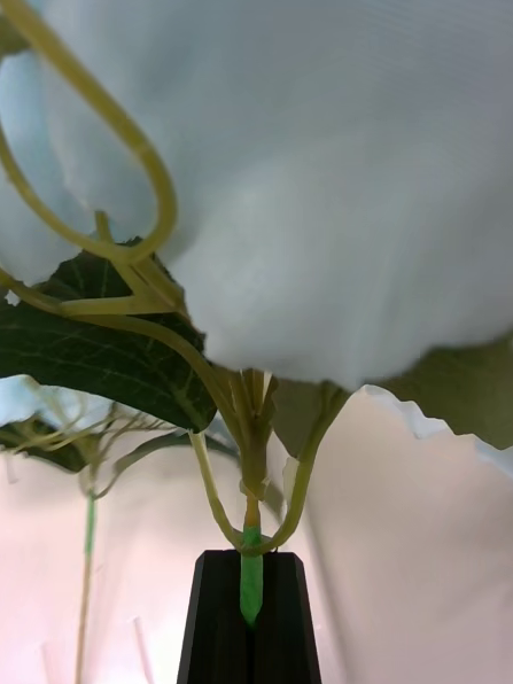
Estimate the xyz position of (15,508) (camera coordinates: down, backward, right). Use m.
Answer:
(0.110, -0.293, -0.159)

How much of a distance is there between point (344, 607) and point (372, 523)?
0.193 feet

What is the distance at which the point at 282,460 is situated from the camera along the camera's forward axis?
30.9cm

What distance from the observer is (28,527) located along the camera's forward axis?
0.958 feet

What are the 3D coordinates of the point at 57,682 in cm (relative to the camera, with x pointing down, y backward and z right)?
(21.7, -28.3, -12.6)

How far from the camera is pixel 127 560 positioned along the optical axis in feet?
0.964

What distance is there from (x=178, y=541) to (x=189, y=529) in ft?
0.034

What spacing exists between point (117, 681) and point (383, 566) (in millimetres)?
189

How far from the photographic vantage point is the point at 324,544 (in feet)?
1.012

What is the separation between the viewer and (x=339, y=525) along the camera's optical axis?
0.310 meters

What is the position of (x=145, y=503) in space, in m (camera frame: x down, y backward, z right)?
(0.108, -0.299, -0.074)

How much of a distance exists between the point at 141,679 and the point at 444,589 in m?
0.210

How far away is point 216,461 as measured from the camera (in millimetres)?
305

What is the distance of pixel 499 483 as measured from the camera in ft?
1.046

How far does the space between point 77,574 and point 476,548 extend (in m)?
0.272

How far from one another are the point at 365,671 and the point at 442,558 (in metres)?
0.092

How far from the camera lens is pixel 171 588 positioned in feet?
0.962

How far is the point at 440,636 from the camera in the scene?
1.005 ft
